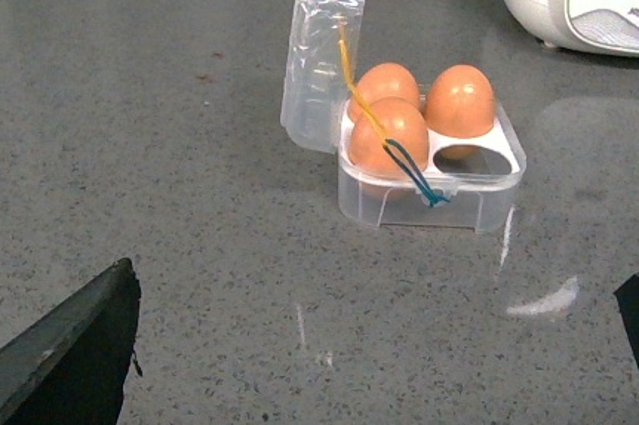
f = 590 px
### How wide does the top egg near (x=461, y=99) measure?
3.9 cm

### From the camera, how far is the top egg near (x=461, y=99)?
33.6 cm

